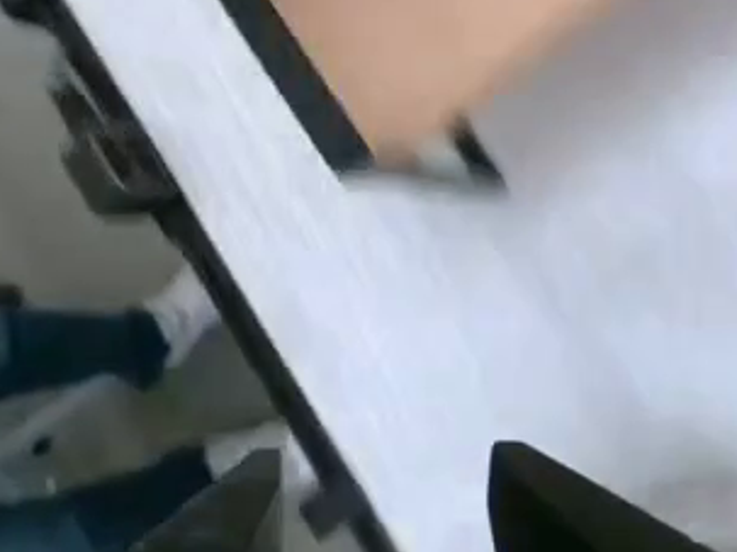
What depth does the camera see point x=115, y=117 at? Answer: 18 in from the camera.
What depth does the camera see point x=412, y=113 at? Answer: 10 in from the camera.
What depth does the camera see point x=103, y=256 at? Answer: 62 in from the camera.
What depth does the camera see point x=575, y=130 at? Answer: 15 in from the camera.
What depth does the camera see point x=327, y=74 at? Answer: 10 in from the camera.
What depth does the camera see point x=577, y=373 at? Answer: 15 in from the camera.
